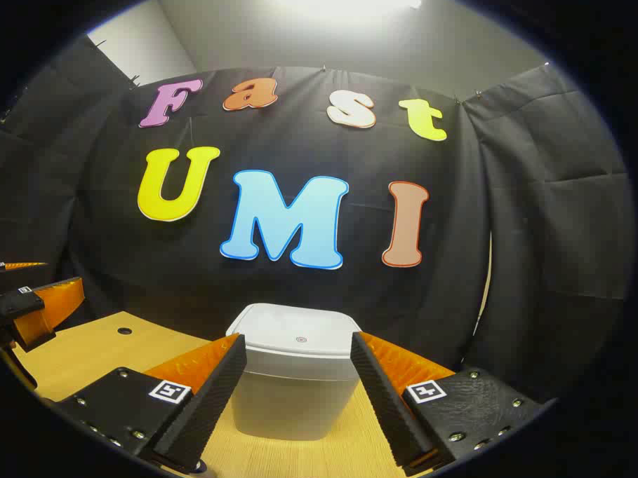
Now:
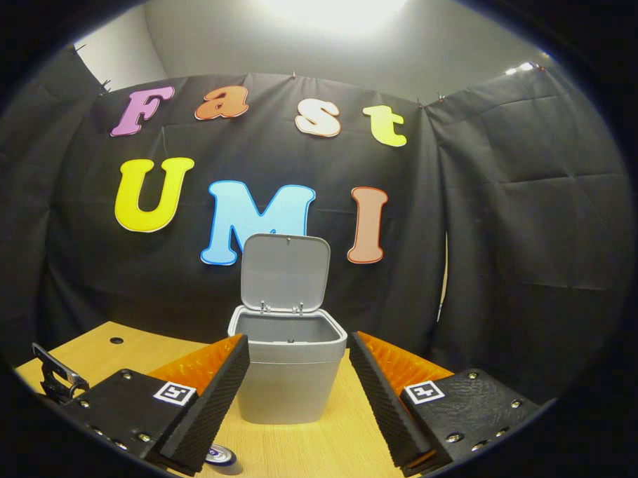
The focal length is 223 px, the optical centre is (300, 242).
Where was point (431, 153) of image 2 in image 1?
[472, 150]
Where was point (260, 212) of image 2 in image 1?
[286, 204]
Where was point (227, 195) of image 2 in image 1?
[252, 185]
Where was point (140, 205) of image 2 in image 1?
[163, 193]
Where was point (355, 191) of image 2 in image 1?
[393, 186]
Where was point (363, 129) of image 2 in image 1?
[399, 121]
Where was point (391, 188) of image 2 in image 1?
[431, 184]
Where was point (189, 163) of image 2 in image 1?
[215, 152]
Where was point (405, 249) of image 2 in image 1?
[445, 253]
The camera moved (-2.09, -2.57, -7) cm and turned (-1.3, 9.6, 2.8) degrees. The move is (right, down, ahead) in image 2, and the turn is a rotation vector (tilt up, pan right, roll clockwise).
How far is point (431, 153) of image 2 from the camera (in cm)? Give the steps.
Same point in image 1: (472, 150)
Lens distortion: too large to triangulate
Depth by eye ~ 76.7 cm
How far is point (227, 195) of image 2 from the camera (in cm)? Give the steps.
Same point in image 1: (252, 185)
Lens distortion: too large to triangulate
Depth by eye ~ 65.7 cm
